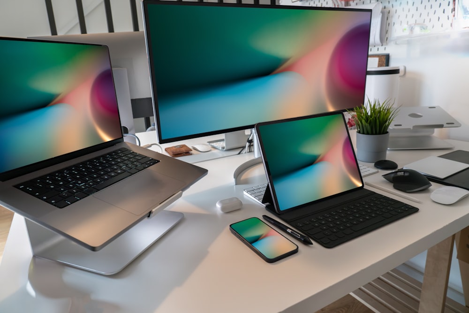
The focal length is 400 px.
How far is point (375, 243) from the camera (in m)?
0.737
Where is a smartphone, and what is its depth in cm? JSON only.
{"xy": [263, 239], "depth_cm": 75.1}
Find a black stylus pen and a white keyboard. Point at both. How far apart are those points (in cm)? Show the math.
Black stylus pen: at (289, 230), depth: about 76.9 cm
White keyboard: at (261, 187), depth: about 97.5 cm
Difference across the image: about 7.7 cm
Depth difference = 97.5 - 76.9 = 20.6 cm
Distance = sqrt(difference across the image^2 + depth difference^2) = sqrt(7.7^2 + 20.6^2) = 22.0 cm
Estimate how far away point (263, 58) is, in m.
1.006
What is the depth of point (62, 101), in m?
0.826
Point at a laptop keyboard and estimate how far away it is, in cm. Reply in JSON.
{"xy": [86, 177], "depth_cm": 79.1}
